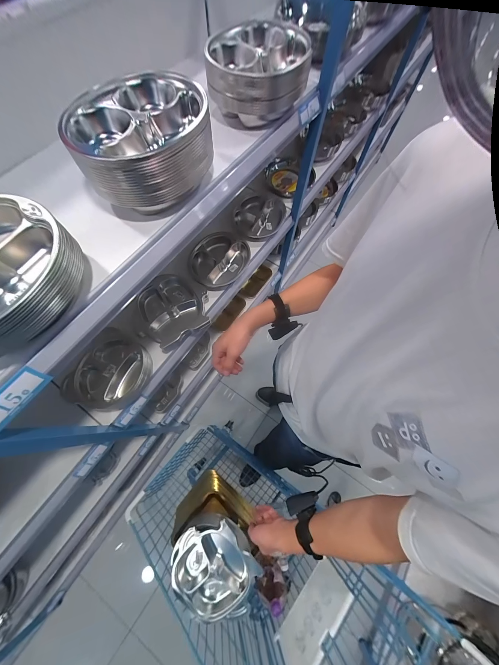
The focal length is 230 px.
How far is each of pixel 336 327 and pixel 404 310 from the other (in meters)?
0.109

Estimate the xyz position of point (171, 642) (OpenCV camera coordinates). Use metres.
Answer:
(-0.352, 1.400, 1.050)

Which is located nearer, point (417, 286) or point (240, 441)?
point (417, 286)

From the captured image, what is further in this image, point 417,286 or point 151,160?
point 151,160

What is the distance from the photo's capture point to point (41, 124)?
0.464 metres

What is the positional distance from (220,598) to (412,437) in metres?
0.773

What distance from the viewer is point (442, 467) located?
213 mm

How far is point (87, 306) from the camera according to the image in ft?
1.181

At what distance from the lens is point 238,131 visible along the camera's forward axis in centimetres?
50.0

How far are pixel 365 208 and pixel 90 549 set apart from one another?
1813 millimetres

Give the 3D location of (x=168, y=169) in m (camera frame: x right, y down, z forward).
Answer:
(-0.120, -0.243, 0.347)

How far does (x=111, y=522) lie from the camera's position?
4.175 ft

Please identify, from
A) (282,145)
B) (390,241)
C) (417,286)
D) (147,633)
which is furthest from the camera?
(147,633)

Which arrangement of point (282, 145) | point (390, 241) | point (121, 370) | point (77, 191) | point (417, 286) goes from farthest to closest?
1. point (121, 370)
2. point (282, 145)
3. point (77, 191)
4. point (390, 241)
5. point (417, 286)

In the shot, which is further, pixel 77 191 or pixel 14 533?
pixel 14 533

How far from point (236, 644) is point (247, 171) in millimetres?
1256

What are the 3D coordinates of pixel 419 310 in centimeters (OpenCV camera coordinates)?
(16.7, -2.2, 22.9)

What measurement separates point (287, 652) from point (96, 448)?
78.5 cm

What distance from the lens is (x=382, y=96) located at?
43.50 inches

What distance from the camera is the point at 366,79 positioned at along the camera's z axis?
1.093 metres

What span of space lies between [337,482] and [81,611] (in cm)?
208.2

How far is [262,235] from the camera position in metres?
0.863

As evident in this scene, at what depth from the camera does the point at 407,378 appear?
0.238m
